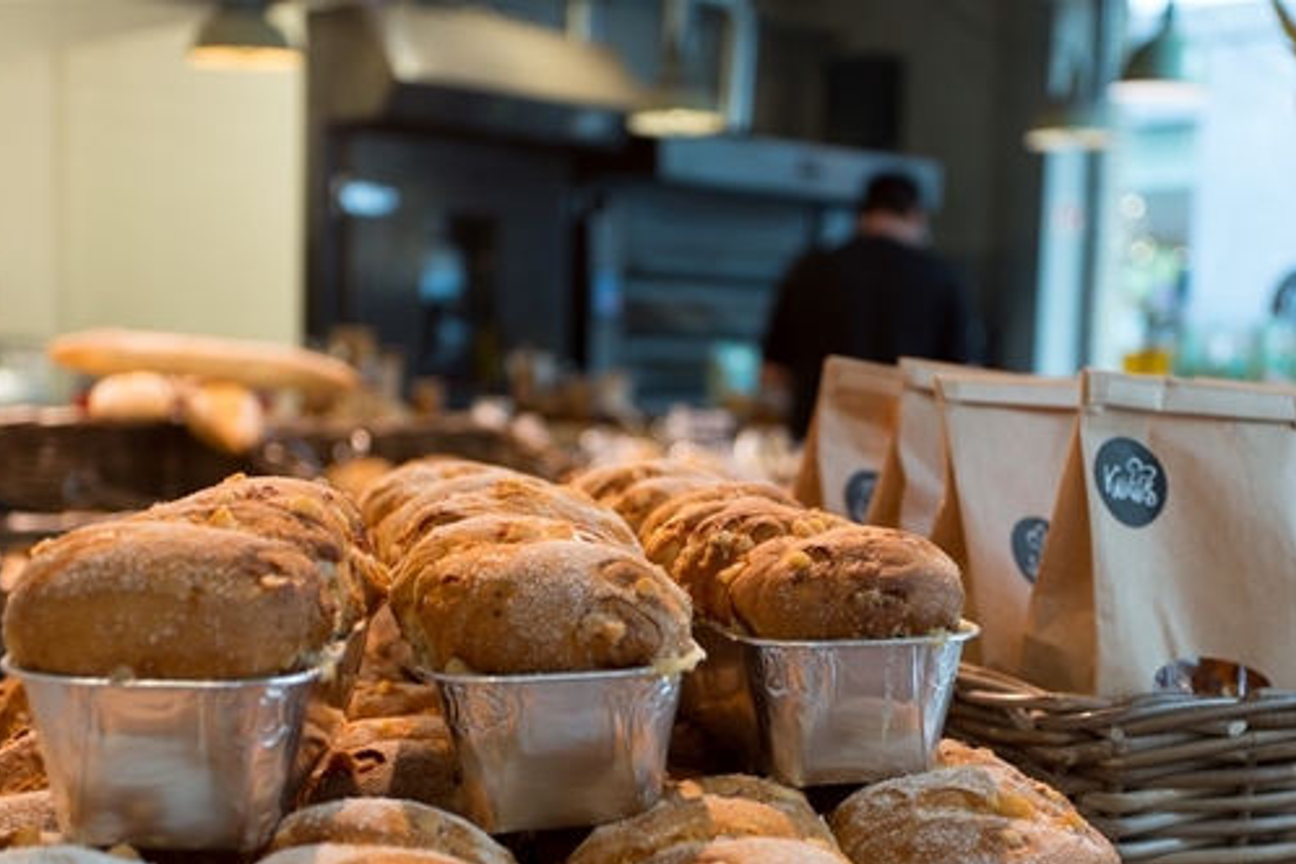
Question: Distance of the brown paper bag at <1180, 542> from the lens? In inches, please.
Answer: 41.8 inches

